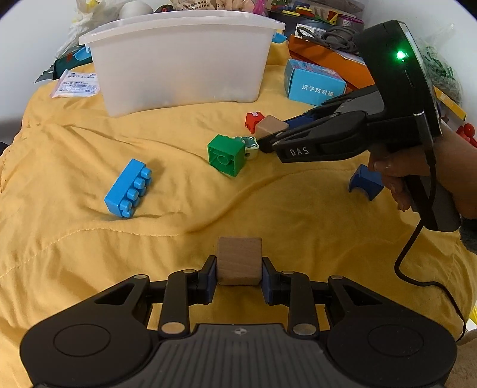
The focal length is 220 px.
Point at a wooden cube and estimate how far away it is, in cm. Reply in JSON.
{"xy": [239, 260], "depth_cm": 13.7}
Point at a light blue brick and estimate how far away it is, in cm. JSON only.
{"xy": [128, 187], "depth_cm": 16.8}
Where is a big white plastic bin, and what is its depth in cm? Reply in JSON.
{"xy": [182, 60], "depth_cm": 22.9}
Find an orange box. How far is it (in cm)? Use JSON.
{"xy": [328, 56], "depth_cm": 35.6}
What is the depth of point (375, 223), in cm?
19.9
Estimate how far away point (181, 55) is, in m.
0.222
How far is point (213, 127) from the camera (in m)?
0.256
